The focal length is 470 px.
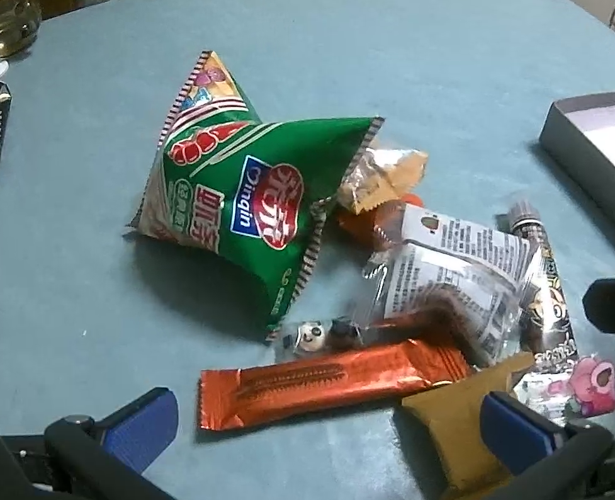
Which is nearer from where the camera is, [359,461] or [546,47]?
[359,461]

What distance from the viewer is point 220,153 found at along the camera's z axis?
0.194 meters

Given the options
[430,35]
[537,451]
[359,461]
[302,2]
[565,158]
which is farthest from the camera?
[302,2]

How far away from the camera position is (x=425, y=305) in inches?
7.97

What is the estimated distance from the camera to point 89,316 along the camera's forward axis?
233 millimetres

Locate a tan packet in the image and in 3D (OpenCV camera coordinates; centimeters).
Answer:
(461,434), at (6.2, 7.3, 16.7)

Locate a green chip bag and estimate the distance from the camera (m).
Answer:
[248,213], 0.197 m

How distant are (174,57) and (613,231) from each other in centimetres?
40.8

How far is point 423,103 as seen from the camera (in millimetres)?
354

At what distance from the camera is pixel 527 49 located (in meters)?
0.435

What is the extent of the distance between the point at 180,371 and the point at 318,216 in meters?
0.099

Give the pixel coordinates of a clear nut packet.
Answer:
(449,276)

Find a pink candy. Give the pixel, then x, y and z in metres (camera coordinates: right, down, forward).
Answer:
(590, 380), at (0.143, 0.064, 0.195)

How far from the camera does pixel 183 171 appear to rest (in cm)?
19.9

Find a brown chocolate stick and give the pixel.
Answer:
(327, 383)

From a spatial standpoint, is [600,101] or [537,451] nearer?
[537,451]

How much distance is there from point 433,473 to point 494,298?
0.085 meters

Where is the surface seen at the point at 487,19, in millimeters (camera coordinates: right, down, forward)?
(215, -283, 482)

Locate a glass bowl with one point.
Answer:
(1, 21)

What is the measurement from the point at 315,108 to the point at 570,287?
0.740 feet

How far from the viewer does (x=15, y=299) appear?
0.240 metres

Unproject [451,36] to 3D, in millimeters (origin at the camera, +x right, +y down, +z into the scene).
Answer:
(151, -230, 441)

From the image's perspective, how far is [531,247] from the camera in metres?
0.231
